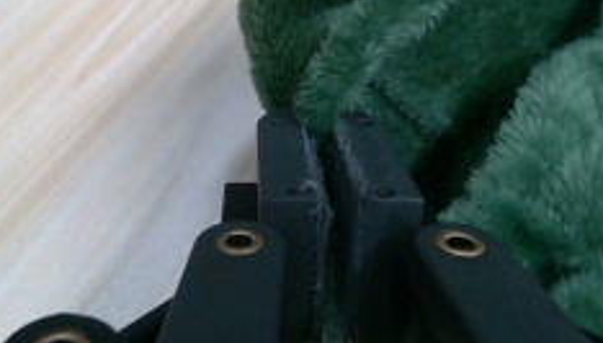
Range to pixel (x=194, y=313) (millimeters)? Return JSON.

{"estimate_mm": 60}

How far from the camera would you say pixel (x=106, y=145) is (millimeters)? Return JSON.

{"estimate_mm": 184}

Of pixel (x=596, y=81) and pixel (x=230, y=282), which is a longer way from the camera? Return JSON.

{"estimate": "pixel (x=596, y=81)"}

Compute the norm of the vector from pixel (x=194, y=313) to pixel (x=596, y=81). Measure in millimeters. Return JSON.

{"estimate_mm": 104}

